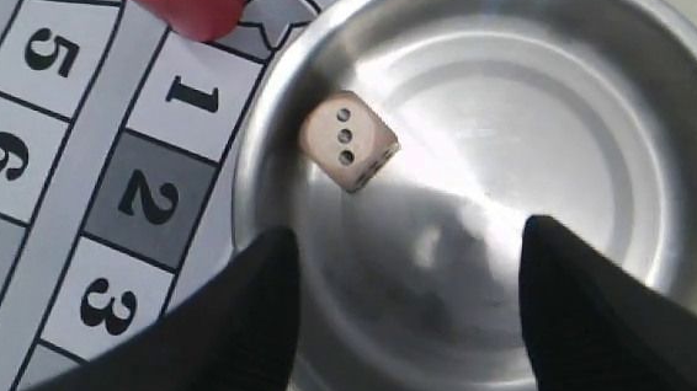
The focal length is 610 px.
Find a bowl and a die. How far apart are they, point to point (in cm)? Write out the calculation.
Bowl: pixel (539, 86), depth: about 25.1 cm
Die: pixel (345, 137), depth: about 22.4 cm
Difference in the image plane: about 8.1 cm
Depth difference = 25.1 - 22.4 = 2.7 cm
Straight-line distance = sqrt(difference in the image plane^2 + depth difference^2) = sqrt(8.1^2 + 2.7^2) = 8.5 cm
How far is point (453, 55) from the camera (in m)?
0.253
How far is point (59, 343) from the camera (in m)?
0.244
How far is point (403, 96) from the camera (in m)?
0.252
